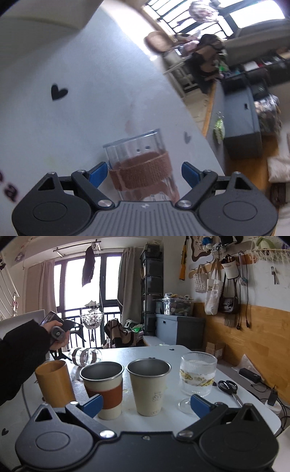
Query: Do you think the spot at pixel (x=192, y=370) or the spot at pixel (x=233, y=314) is closer to the camera? Tell me briefly.
Result: The spot at pixel (x=192, y=370) is closer.
Query: Do you think the spot at pixel (x=116, y=337) or the plain metal cup near (x=149, y=385) is closer to the camera? Tell me briefly.
Result: The plain metal cup near (x=149, y=385) is closer.
Query: Do you think the orange cup near (x=54, y=382) or the spot at pixel (x=126, y=403) is closer to the camera? Tell me briefly.
Result: The orange cup near (x=54, y=382) is closer.
Query: Determine whether the brown sleeve near (x=113, y=397) is located at a distance greater than 0.094 m from the camera. Reply YES or NO.
Result: YES
Query: Tell me the distance between the camera and the spot at pixel (x=158, y=385). Roughly is fine. Tell me briefly.
Result: Approximately 0.23 m.
